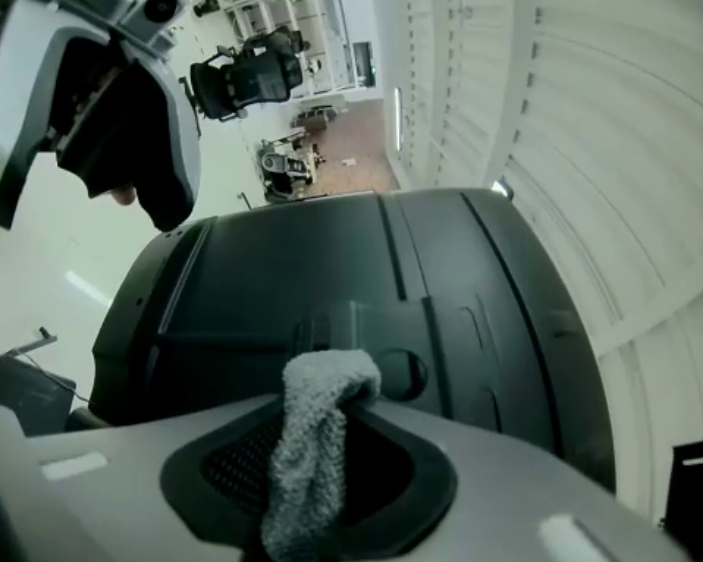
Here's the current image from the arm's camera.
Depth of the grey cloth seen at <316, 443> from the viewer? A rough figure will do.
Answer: That's 9 centimeters.
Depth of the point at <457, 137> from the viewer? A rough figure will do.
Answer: That's 259 centimeters.
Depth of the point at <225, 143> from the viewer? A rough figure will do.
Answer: That's 231 centimeters.
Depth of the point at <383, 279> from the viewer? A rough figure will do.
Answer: That's 26 centimeters.
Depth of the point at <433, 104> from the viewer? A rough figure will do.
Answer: That's 272 centimeters.
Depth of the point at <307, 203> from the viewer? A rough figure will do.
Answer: That's 37 centimeters.
